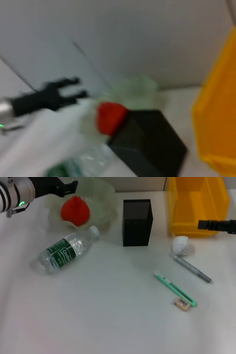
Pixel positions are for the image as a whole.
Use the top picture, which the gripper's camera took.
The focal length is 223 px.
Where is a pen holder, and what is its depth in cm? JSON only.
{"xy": [151, 143], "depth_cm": 32.7}
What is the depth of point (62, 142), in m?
0.69
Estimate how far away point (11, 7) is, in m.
0.64
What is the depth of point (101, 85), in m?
0.72
